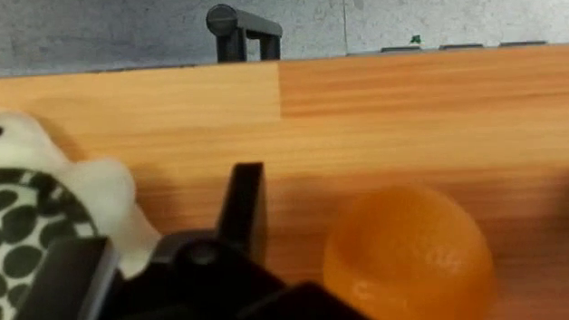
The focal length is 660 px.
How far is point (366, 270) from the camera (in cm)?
16.0
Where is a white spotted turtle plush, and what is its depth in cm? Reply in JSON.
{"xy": [33, 198], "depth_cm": 16.6}
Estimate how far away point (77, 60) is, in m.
0.815
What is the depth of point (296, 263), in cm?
19.2
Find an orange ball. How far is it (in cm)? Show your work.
Position in the image: (408, 266)
Edge pixels: (343, 215), (488, 309)
Apparent size = sqrt((488 - 343)**2 + (309 - 215)**2) = 173 px
True size ~ 4.3 cm
Depth = focal length * true size / apparent size = 660 * 4.3 / 173 = 16.4 cm
